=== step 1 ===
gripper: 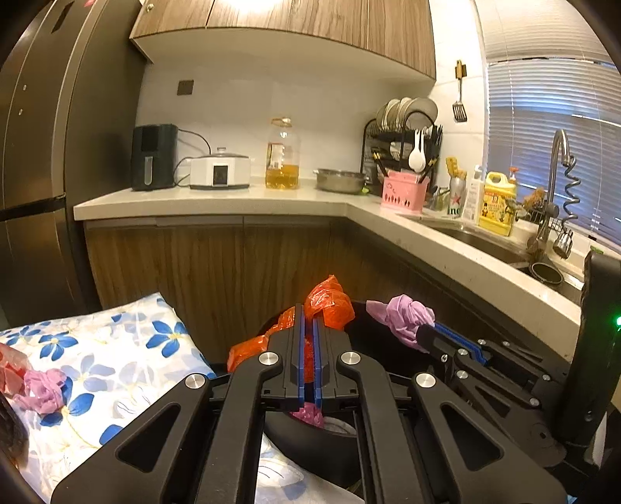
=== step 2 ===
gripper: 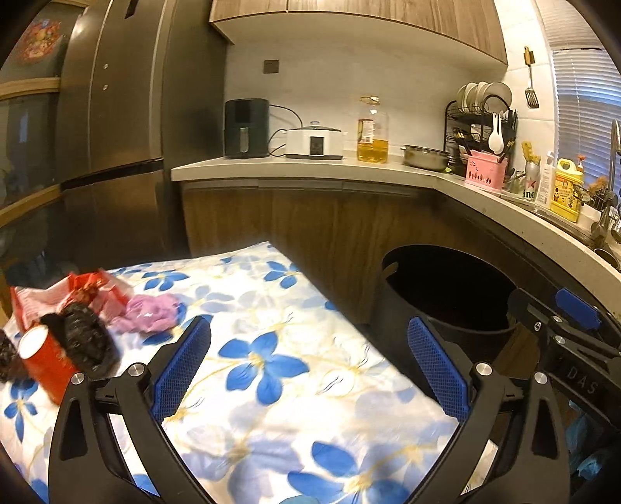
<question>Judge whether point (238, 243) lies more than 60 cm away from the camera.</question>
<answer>yep</answer>
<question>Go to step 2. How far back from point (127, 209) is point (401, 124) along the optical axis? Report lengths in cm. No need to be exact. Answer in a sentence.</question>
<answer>It's 47 cm farther away.</answer>
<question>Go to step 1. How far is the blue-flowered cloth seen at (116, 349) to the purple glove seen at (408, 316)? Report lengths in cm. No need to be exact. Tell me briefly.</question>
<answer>Looks like 42 cm.</answer>
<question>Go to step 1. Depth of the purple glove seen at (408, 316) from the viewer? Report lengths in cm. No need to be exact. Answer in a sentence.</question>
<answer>I'd say 19 cm.</answer>
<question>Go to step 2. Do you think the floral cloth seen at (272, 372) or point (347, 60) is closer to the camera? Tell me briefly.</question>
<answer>Should be the floral cloth seen at (272, 372).</answer>
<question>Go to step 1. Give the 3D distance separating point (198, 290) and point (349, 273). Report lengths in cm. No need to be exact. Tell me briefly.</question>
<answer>Just about 55 cm.</answer>
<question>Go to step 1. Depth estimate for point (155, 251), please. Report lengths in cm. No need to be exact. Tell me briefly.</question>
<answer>Roughly 69 cm.</answer>
